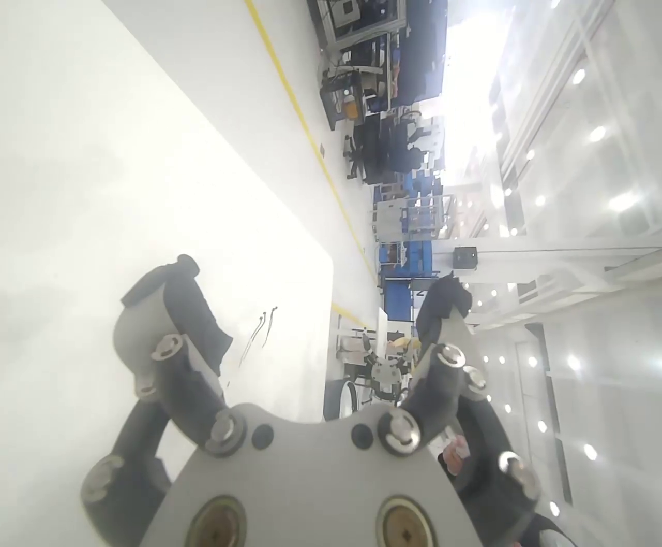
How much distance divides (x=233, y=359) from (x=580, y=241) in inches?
240.81

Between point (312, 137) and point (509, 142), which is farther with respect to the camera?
point (509, 142)

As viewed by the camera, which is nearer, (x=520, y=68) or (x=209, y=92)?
(x=209, y=92)

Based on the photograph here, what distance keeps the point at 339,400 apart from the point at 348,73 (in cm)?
356.3

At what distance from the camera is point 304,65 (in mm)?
2326

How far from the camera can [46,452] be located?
0.189m

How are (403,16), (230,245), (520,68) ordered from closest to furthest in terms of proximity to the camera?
(230,245), (403,16), (520,68)

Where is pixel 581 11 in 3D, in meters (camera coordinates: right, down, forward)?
(4.160, -4.113, 3.639)

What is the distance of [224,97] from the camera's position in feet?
4.421

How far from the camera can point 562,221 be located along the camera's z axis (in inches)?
172.23

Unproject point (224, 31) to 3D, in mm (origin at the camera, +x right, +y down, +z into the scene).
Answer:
(-553, -1415, 1358)

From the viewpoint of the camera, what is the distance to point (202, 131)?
0.347 meters

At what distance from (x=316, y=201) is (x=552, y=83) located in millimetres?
5431

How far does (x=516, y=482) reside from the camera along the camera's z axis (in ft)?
0.196

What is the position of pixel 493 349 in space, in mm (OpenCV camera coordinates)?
(4557, 2027, 5992)

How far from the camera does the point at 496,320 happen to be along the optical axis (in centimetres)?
560.1

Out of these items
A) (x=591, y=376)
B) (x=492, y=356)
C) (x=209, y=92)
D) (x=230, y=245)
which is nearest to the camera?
(x=230, y=245)

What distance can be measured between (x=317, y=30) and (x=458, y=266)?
478.3cm

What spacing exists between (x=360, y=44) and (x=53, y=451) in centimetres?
363.1

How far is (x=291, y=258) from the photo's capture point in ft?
1.995

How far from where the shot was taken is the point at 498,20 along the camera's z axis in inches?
154.84

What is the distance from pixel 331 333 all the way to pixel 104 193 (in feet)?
9.519

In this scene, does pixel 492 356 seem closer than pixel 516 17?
No
